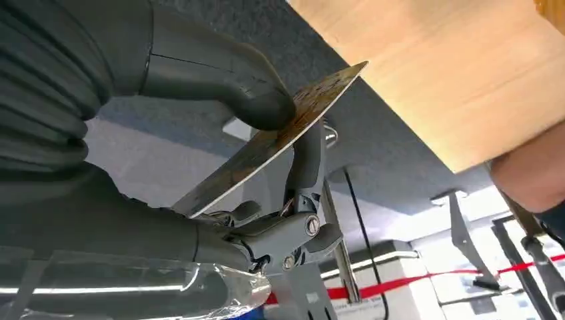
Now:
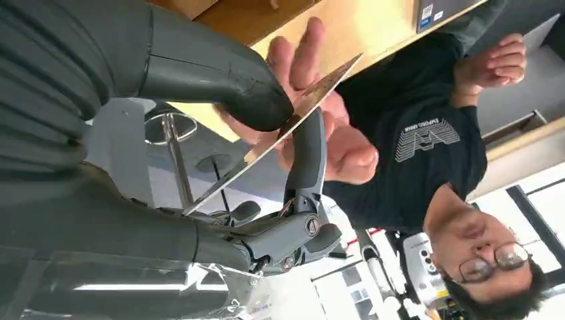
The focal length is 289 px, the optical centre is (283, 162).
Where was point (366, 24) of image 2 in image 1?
out of view
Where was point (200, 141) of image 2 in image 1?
[336, 152]
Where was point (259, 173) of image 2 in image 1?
[391, 184]
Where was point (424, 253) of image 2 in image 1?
out of view
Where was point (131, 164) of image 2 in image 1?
[284, 179]
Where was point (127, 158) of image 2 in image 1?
[281, 173]
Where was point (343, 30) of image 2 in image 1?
out of view
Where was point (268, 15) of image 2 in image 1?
out of view
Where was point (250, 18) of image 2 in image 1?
out of view
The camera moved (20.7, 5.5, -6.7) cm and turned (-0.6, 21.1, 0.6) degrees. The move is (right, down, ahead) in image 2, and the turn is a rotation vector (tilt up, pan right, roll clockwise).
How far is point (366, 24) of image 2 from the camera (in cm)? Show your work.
Same point in image 1: out of view, so can't triangulate
Depth by eye ≈ 46.9 cm
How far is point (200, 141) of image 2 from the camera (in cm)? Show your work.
Same point in image 1: (336, 152)
Lens distortion: small
With the camera's turn undone = (336, 152) rotated by (0.6, -21.1, -0.6) degrees = (228, 149)
Disparity in x = 228 − 200 = 28 px
Pixels from centre = 228 − 283 = -55 px
Depth = (focal length × move right − pixels from centre × move ahead) ÷ disparity = (289 × 20.7 − (-55) × (-6.7)) ÷ 28 = (5982.3 − 368.5) ÷ 28 = 5613.8 ÷ 28 = 200.5 cm
